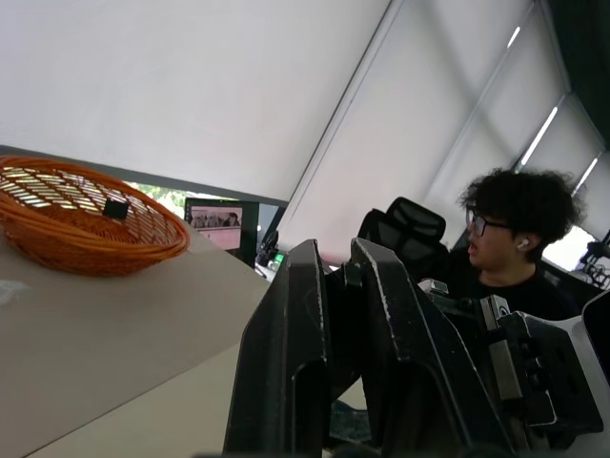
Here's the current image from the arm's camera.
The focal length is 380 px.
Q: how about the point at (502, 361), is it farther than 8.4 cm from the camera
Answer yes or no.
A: Yes.
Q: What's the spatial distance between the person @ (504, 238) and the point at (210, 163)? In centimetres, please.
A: 76.3
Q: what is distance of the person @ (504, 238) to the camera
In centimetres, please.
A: 87.4
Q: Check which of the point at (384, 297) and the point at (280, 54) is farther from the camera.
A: point at (280, 54)
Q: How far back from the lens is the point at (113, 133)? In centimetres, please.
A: 79.0
